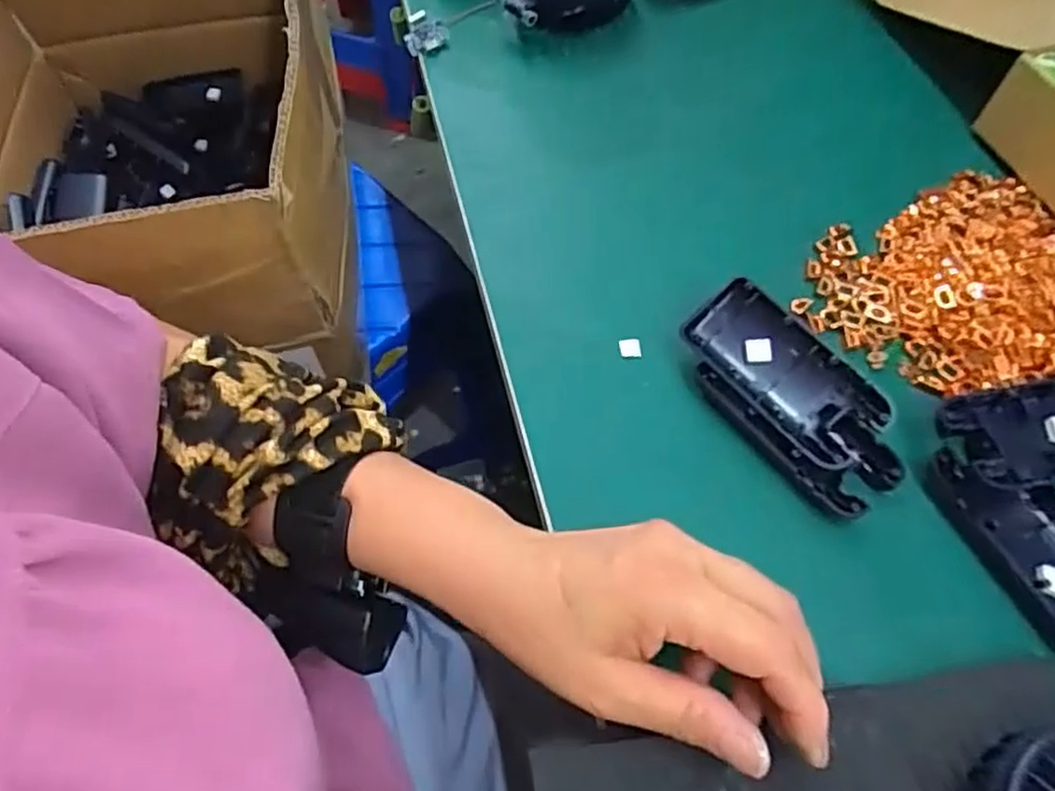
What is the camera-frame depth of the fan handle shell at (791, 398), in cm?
33.2
